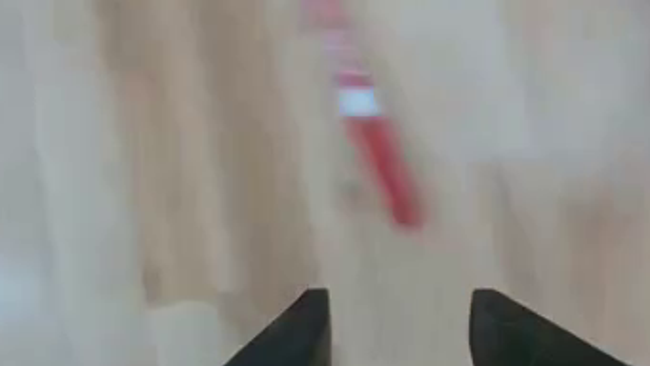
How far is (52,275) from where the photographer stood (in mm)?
291

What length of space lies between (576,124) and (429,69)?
0.060 metres

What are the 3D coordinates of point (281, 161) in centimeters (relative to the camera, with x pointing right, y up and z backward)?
(-1.8, 0.9, -26.4)

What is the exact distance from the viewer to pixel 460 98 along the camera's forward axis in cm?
24.5

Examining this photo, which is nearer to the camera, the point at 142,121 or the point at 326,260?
the point at 326,260

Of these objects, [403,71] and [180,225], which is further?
[180,225]

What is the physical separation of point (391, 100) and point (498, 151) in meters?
0.047

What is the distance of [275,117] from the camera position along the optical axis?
0.872 feet

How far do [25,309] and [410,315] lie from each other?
0.600ft

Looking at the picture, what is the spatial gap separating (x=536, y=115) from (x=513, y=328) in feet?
0.547

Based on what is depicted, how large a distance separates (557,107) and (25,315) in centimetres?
25.5

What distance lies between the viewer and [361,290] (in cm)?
25.0

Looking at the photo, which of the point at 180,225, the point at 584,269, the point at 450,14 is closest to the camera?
the point at 584,269

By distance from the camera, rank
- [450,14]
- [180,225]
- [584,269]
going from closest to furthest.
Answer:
[584,269] → [450,14] → [180,225]

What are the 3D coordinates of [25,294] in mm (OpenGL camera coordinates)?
(-142, -53, -295)

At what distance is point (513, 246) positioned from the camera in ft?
0.771

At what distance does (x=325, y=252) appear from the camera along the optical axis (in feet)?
0.839

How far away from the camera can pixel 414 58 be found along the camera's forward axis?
251mm

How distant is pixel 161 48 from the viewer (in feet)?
0.930

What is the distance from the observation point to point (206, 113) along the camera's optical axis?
0.903 feet

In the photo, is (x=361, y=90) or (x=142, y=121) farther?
(x=142, y=121)

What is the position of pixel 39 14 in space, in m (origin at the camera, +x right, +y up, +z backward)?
(-0.137, 0.081, -0.303)

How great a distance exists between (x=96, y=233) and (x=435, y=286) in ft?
0.511
